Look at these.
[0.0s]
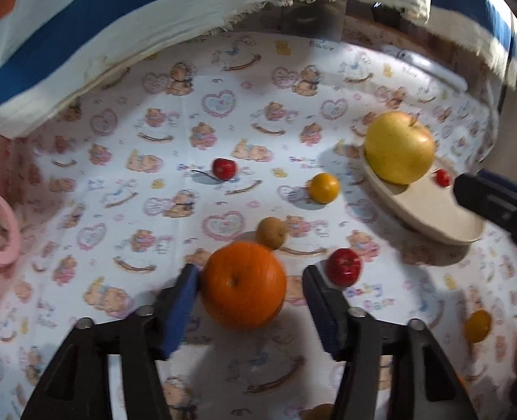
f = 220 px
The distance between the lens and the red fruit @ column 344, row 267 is 134 millimetres.
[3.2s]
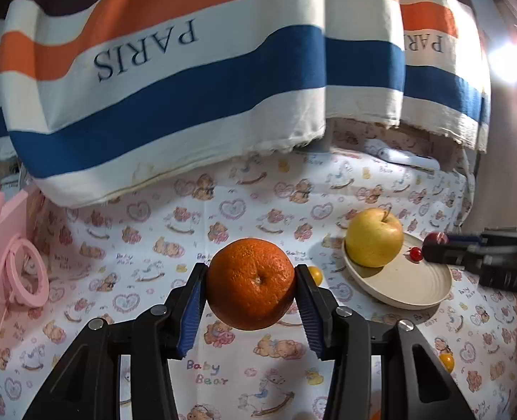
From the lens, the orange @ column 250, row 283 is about 97 millimetres away.
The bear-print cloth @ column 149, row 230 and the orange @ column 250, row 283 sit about 244 millimetres from each other.
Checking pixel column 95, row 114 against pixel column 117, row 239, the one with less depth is pixel column 95, row 114.
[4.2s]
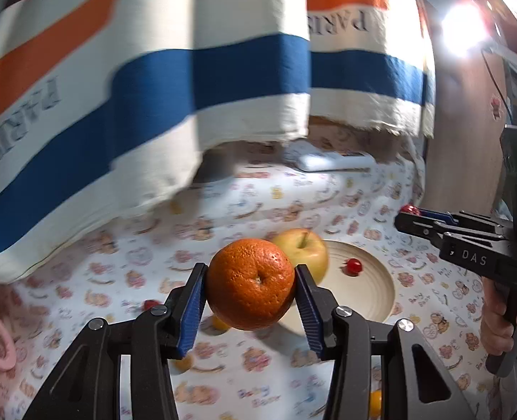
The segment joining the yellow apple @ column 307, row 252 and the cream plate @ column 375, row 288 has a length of 134 millimetres.
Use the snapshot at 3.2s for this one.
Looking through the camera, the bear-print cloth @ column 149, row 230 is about 287 millimetres away.
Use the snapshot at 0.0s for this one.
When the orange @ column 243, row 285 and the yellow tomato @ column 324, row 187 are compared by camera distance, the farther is the yellow tomato.
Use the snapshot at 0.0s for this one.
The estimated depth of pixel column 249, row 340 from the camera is 116 millimetres.
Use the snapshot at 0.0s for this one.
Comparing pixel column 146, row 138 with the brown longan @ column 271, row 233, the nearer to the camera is the brown longan @ column 271, row 233.
